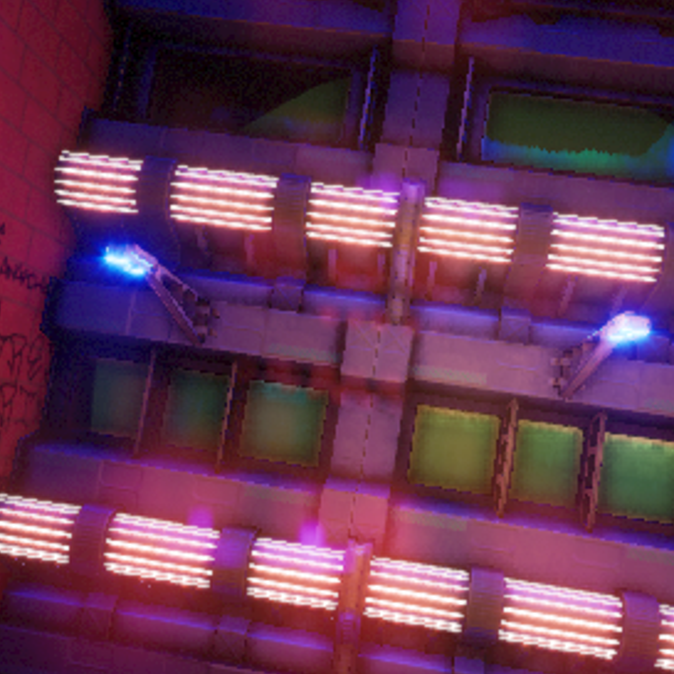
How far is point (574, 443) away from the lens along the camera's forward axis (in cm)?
1086

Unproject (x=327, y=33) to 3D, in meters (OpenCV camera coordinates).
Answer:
(-0.11, -4.31, 11.28)

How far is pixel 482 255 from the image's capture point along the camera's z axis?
1024cm

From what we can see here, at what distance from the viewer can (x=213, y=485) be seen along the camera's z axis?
1055 cm

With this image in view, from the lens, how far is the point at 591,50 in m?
10.8

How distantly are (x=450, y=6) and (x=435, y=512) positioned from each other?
691 cm

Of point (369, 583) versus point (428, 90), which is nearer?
point (369, 583)

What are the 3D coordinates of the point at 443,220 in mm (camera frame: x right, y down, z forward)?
(1389, -1486, 10158)

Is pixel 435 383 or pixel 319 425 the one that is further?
pixel 319 425

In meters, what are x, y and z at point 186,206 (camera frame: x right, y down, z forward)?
(-1.98, -1.73, 10.58)

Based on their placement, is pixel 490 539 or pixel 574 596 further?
pixel 490 539

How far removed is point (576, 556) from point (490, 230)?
4307 mm

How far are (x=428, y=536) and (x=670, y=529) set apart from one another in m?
3.27

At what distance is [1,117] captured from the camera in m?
9.33

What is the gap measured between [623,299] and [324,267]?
4.07 meters

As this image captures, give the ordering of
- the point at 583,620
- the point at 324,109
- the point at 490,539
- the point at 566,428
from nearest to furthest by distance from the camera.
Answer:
the point at 583,620 → the point at 490,539 → the point at 566,428 → the point at 324,109

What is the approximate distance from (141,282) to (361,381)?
3468 mm

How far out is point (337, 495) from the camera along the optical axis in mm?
10245

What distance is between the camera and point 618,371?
10.2 meters

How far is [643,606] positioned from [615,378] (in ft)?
9.24

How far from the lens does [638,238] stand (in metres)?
9.89

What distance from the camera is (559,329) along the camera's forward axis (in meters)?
10.7

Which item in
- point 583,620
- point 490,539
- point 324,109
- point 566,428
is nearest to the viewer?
point 583,620
